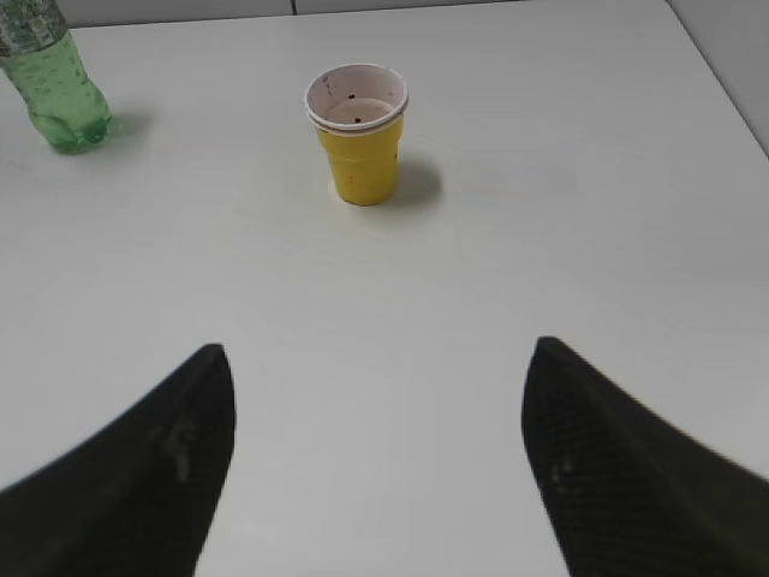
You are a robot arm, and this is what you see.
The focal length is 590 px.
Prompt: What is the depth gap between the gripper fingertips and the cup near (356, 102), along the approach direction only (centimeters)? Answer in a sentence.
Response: The axial distance from the jaws to the cup near (356, 102) is 34.9 cm.

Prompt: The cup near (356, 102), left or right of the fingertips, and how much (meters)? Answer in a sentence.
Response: For the fingers to line up with the cup near (356, 102), the hand should shift 0.012 m left.

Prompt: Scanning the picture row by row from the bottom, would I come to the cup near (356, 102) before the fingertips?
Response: No.

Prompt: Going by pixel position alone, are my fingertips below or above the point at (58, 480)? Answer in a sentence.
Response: In the picture, the fingertips are above the point at (58, 480).

